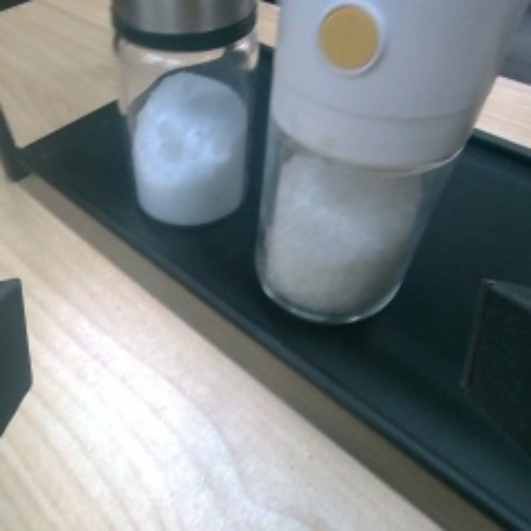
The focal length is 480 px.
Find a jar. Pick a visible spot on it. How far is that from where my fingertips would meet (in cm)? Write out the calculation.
Where the fingertips would meet: pixel (240, 293), depth ≈ 11.2 cm
Jar: pixel (184, 40), depth ≈ 15.9 cm
Ahead = object depth - fingertip depth = 15.9 - 11.2 = 4.7 cm
Right of the fingertips ≈ -1.5 cm
Down from the fingertips ≈ -8.1 cm
Straight-line distance = sqrt(ahead^2 + right^2 + down^2) = sqrt(4.7^2 + (-1.5)^2 + (-8.1)^2) = 9.5 cm
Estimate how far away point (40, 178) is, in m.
0.249
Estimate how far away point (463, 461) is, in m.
0.149
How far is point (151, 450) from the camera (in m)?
0.152
